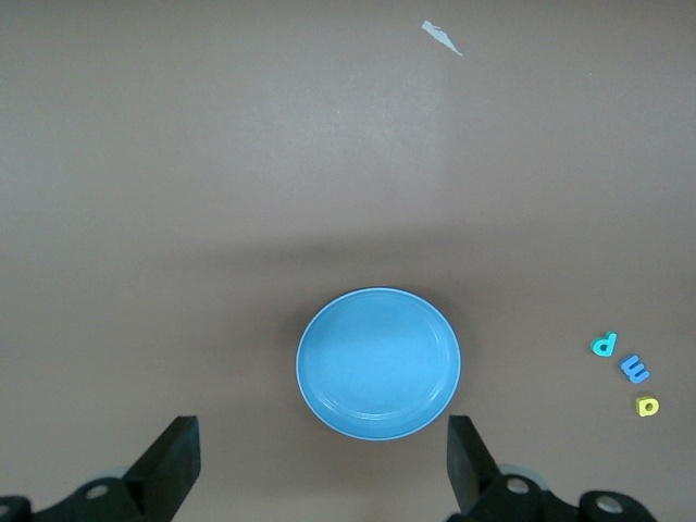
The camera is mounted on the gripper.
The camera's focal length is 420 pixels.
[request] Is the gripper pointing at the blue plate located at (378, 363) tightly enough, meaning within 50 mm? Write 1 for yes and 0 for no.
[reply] 0
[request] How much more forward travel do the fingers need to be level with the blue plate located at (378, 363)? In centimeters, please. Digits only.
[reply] 36
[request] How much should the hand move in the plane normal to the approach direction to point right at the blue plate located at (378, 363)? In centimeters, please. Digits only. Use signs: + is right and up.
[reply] (4, -9)
